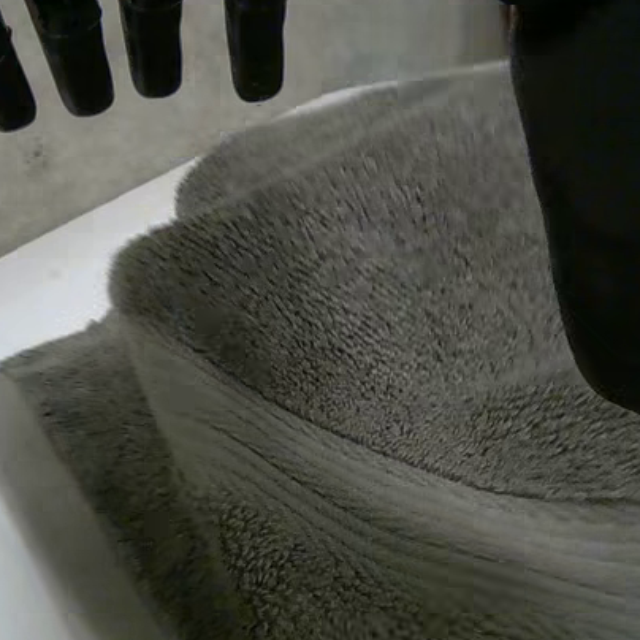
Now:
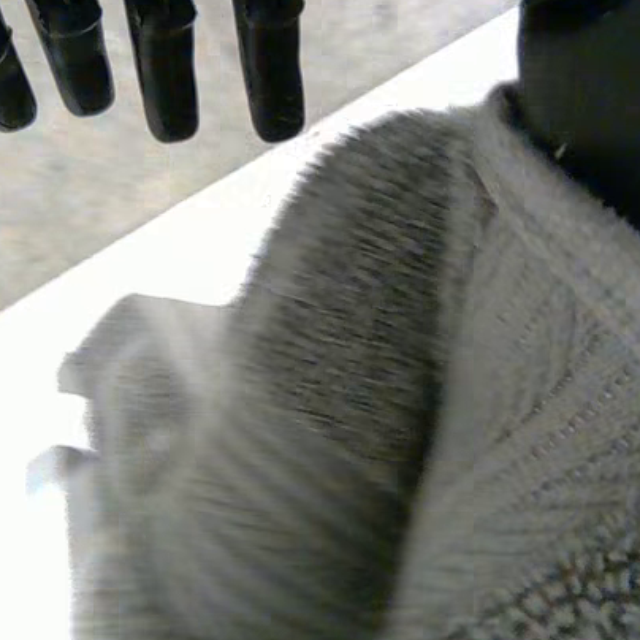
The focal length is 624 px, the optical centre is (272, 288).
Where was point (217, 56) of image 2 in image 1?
out of view
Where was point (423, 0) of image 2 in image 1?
[87, 148]
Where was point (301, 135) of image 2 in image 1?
out of view
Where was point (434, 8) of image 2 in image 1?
[101, 157]
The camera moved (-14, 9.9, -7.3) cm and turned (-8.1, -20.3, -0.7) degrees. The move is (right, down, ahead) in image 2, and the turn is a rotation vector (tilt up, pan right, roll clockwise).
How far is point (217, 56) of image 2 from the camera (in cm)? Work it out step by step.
In image 1: out of view, so can't triangulate
Estimated depth ≈ 67.2 cm
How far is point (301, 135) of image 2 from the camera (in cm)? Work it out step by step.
In image 1: out of view, so can't triangulate
Estimated depth ≈ 71.3 cm
